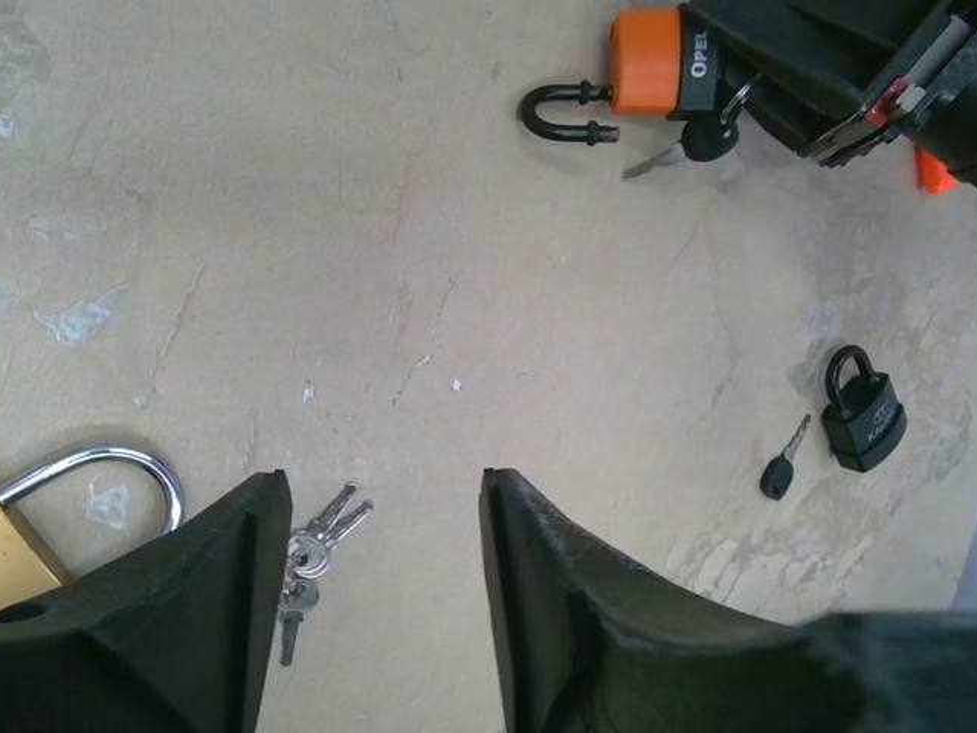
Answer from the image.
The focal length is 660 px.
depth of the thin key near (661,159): 33.0cm
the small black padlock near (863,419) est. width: 5.3cm
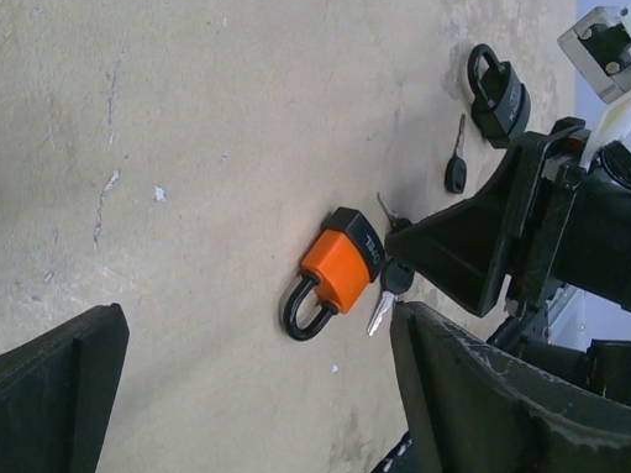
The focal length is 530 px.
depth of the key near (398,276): 35.3cm
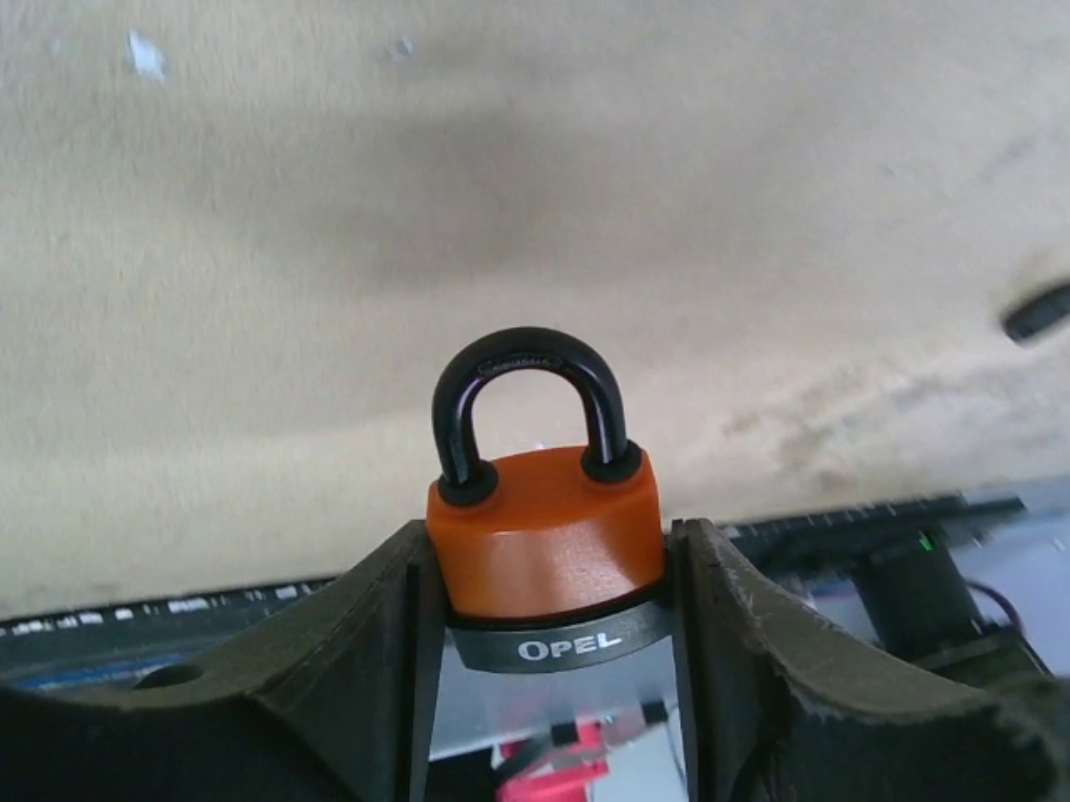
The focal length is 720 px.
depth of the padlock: 12.2cm
